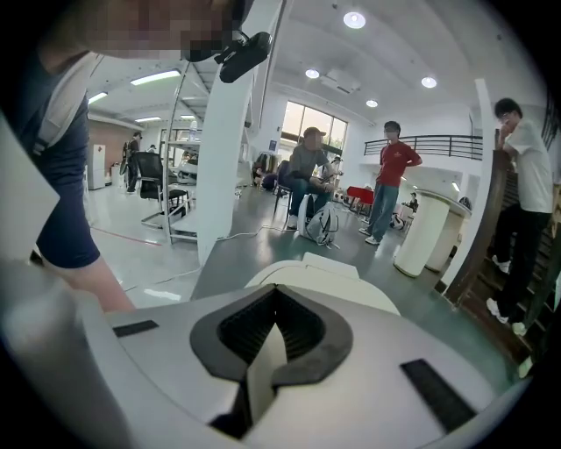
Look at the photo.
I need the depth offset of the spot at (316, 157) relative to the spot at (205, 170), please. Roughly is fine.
30 inches

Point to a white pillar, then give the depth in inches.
(232, 131), 30 inches

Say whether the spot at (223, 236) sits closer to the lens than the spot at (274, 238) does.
Yes

